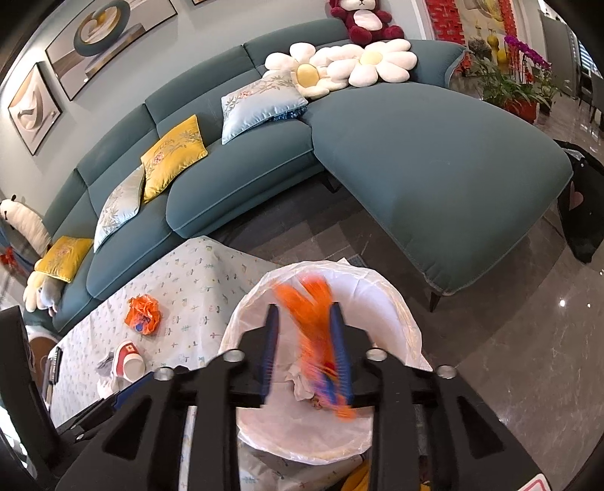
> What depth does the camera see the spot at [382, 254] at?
Relative to the camera, the spot at [382, 254] sits at a depth of 845mm.
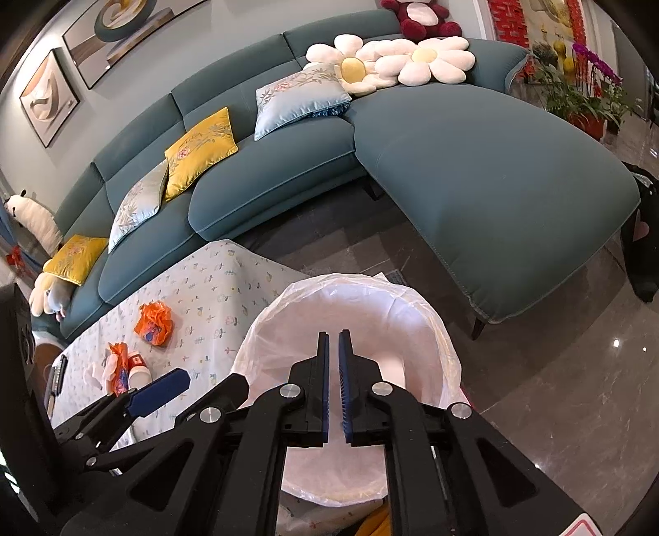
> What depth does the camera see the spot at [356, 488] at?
Relative to the camera, the spot at [356, 488] sits at a depth of 172mm.
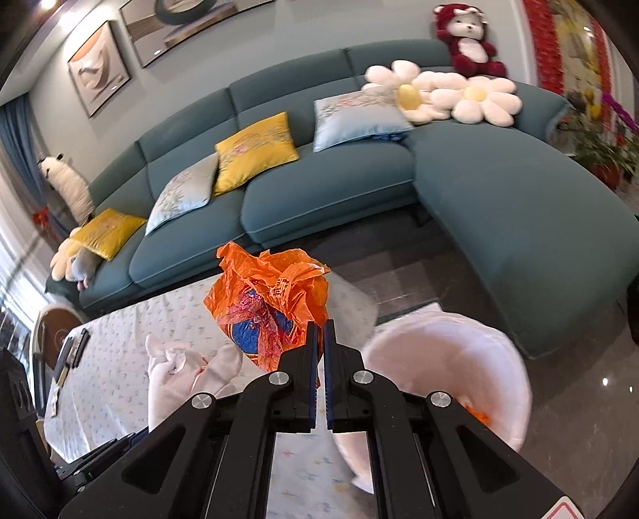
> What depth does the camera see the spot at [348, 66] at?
Relative to the camera, the spot at [348, 66] sits at a depth of 1075mm.
